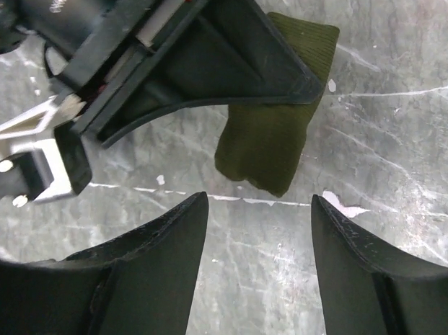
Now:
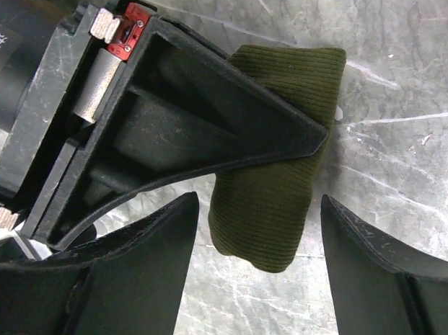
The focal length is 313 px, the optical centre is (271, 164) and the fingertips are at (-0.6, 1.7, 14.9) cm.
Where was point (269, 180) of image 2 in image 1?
[276, 118]
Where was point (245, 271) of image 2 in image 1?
[240, 219]
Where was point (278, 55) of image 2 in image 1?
[295, 24]
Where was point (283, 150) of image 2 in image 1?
[291, 95]
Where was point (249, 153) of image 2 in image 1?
[267, 93]
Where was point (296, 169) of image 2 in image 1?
[297, 113]
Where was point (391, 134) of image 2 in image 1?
[371, 105]
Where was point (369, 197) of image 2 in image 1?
[351, 154]
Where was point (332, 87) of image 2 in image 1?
[330, 54]
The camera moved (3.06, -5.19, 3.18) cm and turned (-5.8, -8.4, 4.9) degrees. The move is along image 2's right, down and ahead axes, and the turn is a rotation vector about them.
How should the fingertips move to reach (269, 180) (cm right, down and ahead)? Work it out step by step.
Same point in image 1: (276, 118)
Lens distortion: small
With the camera's turn undone = (276, 118) rotated by (5.8, 8.4, -4.9) degrees = (317, 82)
Parallax in y = 82 − 180 = -98 px
Pixels from centre = 82 − 164 = -82 px
Depth = (focal length × move down − pixels from centre × move ahead) / parallax = (313 × (-5.19) − (-82) × 3.18) / (-98) = (-1624.47 − (-260.76)) / (-98) = -1363.71 / (-98) = 13.9 cm
Right of the camera = (x − centre x) × depth / focal length = (269 − 271) × 13.9 / 313 = -0.1 cm
Down from the camera = (y − centre y) × depth / focal length = (180 − 164) × 13.9 / 313 = 0.7 cm
From the fingertips = (right, down, depth) − fingertips = (-0.1, 0.7, 13.9) − (-0.6, 1.7, 14.9) = (0.5, -1.0, -1.0) cm
Between the fingers? maybe
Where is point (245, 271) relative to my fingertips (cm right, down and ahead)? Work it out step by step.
Same point in image 1: (240, 219)
Lens distortion: small
With the camera's turn undone = (240, 219) rotated by (5.8, 8.4, -4.9) degrees = (289, 187)
Parallax in y = 187 − 271 = -84 px
Pixels from centre = 187 − 164 = 23 px
Depth = (focal length × move down − pixels from centre × move ahead) / parallax = (313 × (-5.19) − 23 × 3.18) / (-84) = (-1624.47 − 73.14) / (-84) = -1697.61 / (-84) = 20.2 cm
Right of the camera = (x − centre x) × depth / focal length = (245 − 271) × 20.2 / 313 = -1.7 cm
Down from the camera = (y − centre y) × depth / focal length = (271 − 164) × 20.2 / 313 = 6.9 cm
From the fingertips = (right, down, depth) − fingertips = (-1.7, 6.9, 20.2) − (-0.6, 1.7, 14.9) = (-1.1, 5.2, 5.3) cm
Between the fingers? no
